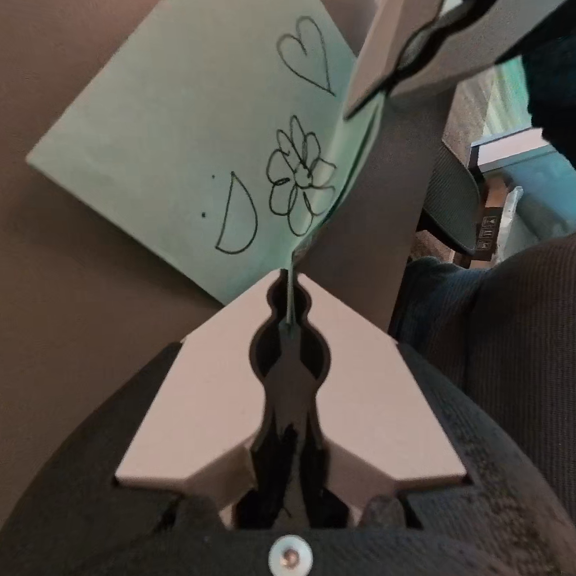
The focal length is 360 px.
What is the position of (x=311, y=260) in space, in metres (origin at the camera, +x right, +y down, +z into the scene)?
(0.011, -0.011, 0.168)

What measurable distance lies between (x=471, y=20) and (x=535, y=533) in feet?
0.605

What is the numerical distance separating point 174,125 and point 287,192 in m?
0.052

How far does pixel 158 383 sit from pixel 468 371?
0.285m

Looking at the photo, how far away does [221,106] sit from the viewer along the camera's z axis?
142 mm

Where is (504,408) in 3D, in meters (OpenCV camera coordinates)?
(0.166, 0.094, 0.267)

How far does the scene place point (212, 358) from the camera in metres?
0.090

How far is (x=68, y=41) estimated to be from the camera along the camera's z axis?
0.360 feet

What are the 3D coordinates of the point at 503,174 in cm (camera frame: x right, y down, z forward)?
(135.1, -68.8, 229.1)

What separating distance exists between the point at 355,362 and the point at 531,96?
1.278 ft

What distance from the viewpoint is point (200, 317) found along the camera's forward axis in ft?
0.425

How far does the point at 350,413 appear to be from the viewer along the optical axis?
7.5cm

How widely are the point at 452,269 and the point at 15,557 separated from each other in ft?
1.549

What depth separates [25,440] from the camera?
0.094 m

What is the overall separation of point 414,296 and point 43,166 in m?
0.346

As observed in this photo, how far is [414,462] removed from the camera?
6.5cm

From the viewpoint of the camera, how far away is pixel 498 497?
0.058 meters

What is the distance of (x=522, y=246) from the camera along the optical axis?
2369 mm
